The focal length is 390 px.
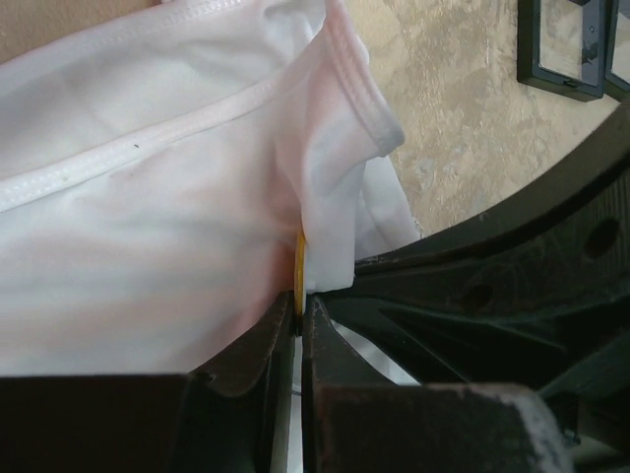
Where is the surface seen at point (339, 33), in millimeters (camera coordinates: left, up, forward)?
(-5, 59, 110)

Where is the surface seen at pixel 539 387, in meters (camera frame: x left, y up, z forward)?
(-0.051, -0.035, 0.089)

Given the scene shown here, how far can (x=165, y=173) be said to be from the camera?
13.7 centimetres

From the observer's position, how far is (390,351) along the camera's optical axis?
5.46 inches

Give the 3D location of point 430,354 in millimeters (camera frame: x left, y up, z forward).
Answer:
(-35, -37, 124)

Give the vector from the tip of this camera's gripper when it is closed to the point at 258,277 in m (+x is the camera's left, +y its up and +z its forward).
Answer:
(0.016, 0.010, 0.002)

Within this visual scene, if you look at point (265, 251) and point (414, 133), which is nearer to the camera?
point (265, 251)

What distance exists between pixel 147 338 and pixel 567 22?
11.65 inches

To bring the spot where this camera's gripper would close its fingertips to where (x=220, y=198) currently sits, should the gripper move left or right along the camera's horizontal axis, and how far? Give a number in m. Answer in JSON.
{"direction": "left", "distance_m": 0.030}

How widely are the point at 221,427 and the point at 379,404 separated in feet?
0.080

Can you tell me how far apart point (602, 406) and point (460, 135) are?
15.0 centimetres

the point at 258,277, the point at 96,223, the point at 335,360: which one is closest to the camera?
the point at 335,360

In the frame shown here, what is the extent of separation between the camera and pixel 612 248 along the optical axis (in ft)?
0.207

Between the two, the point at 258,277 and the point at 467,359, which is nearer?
the point at 467,359

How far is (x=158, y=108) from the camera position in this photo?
0.454 ft

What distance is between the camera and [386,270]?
0.129 meters

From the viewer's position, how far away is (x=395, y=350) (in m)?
0.137

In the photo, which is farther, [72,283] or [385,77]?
[385,77]

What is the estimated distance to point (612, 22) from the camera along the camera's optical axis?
24.7cm

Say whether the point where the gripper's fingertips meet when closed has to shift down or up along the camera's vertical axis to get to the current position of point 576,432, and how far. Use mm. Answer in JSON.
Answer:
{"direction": "down", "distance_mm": 19}

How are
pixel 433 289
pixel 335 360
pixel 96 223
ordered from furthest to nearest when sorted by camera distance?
pixel 96 223
pixel 433 289
pixel 335 360

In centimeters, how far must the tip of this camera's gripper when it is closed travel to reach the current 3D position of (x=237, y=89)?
8.7

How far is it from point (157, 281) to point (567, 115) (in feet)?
0.843

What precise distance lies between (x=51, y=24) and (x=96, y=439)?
14.7 centimetres

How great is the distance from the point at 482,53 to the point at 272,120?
134mm

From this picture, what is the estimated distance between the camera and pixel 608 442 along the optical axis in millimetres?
85

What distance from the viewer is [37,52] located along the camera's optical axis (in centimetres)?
12.3
